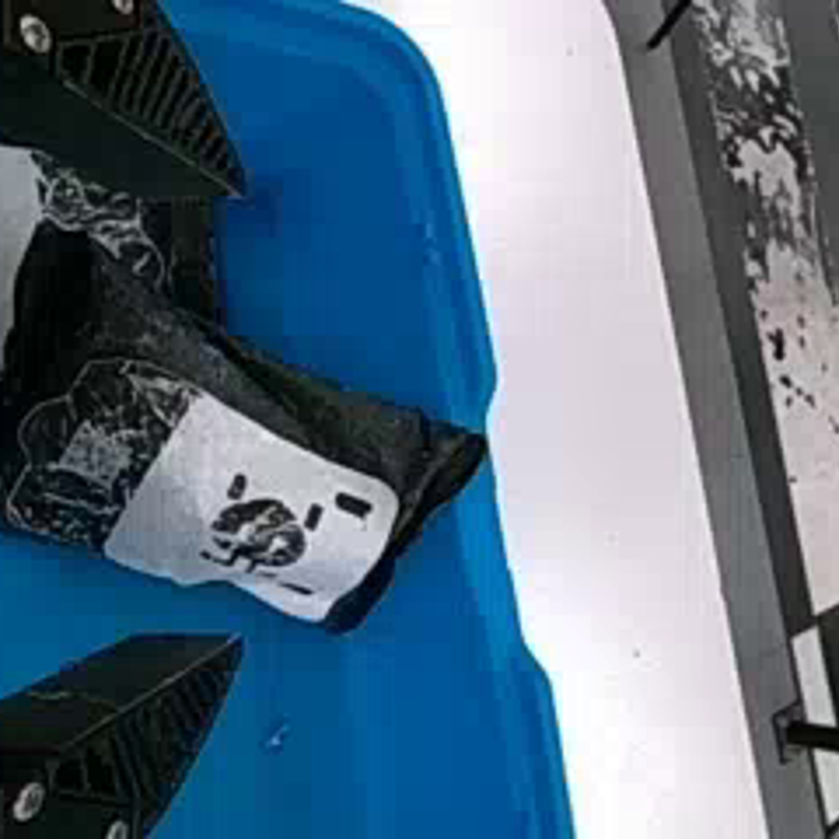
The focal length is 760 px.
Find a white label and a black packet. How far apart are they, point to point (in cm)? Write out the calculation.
White label: at (256, 515), depth ~ 20.3 cm
Black packet: at (152, 449), depth ~ 19.0 cm
Gap in the image plane ~ 2.9 cm
Depth gap = 20.3 - 19.0 = 1.3 cm
Straight-line distance = sqrt(gap in the image plane**2 + depth gap**2) = sqrt(2.9**2 + 1.3**2) = 3.2 cm
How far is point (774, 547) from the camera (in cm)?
166.8
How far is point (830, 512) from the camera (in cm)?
183.2
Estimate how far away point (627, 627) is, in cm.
34.7
